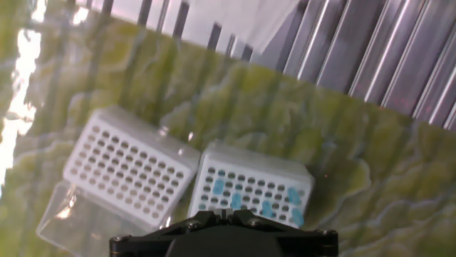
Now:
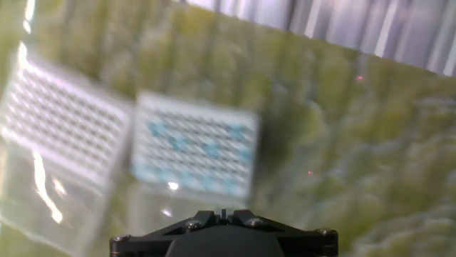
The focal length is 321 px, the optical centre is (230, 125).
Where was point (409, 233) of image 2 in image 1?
out of view
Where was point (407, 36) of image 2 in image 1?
out of view
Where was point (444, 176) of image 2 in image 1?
out of view
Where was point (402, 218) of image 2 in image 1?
out of view
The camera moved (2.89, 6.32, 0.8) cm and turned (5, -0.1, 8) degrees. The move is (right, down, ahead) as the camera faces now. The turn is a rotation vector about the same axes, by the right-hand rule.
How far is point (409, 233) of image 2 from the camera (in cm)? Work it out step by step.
Match in image 1: out of view, so can't triangulate
Estimated depth ≈ 38.3 cm
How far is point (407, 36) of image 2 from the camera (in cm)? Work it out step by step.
Match in image 1: out of view, so can't triangulate
Estimated depth ≈ 35.4 cm
